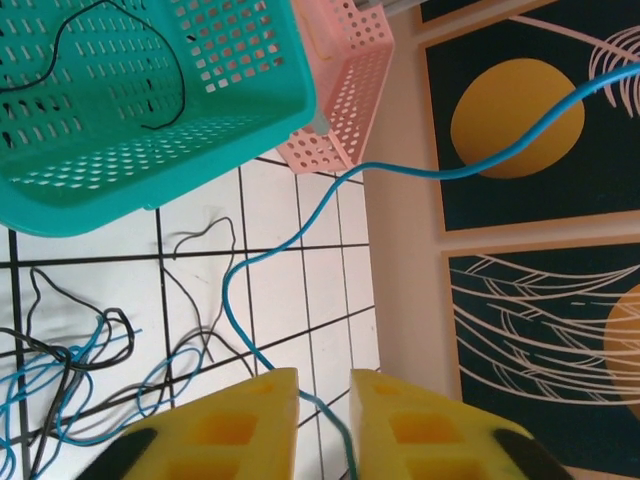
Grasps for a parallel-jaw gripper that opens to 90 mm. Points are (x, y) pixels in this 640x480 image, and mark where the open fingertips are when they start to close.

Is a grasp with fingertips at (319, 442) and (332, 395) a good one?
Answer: Yes

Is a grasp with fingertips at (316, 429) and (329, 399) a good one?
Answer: Yes

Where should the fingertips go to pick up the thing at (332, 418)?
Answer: [[314, 421], [322, 397]]

